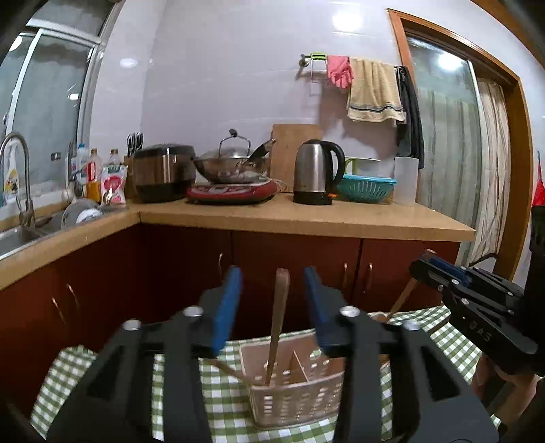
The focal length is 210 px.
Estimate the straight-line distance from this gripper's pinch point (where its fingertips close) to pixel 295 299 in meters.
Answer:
0.516

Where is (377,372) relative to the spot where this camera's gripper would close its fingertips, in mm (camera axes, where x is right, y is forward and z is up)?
(33, -84, -13)

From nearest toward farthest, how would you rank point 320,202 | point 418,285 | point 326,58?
point 418,285 < point 320,202 < point 326,58

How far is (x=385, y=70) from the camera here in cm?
76.0

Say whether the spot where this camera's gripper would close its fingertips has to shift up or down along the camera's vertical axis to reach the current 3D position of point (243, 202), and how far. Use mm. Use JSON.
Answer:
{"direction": "up", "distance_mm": 95}

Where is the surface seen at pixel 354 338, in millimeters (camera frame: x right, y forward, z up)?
(30, 64, -43)

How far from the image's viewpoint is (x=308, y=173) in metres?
0.714

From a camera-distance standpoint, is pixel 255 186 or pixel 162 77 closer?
pixel 255 186

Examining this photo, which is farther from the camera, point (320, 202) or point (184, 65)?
point (184, 65)

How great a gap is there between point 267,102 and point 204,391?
1186 mm

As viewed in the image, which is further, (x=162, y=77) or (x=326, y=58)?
(x=162, y=77)

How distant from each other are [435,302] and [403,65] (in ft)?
3.730

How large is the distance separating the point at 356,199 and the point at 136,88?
1559 mm

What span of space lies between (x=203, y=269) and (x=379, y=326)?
2.086 feet

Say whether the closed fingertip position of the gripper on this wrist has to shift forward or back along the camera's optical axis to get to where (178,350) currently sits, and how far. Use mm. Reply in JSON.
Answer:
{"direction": "back", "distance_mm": 73}

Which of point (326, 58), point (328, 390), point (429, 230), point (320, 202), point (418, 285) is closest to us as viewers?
point (328, 390)

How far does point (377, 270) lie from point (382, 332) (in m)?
0.541

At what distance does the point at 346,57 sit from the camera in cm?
78.0

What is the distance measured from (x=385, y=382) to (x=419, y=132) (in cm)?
104.8

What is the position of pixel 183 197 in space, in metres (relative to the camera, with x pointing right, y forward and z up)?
(-0.383, 0.838, 0.095)

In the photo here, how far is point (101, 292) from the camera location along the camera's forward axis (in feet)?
1.451

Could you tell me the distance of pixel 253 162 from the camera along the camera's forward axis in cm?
67.4

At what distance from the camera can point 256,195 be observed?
2.314 feet

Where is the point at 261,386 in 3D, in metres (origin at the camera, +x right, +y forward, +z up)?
(-0.010, 0.145, -0.149)

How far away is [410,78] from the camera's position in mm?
740

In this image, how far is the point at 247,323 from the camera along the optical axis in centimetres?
66.0

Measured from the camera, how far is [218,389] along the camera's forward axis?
243 millimetres
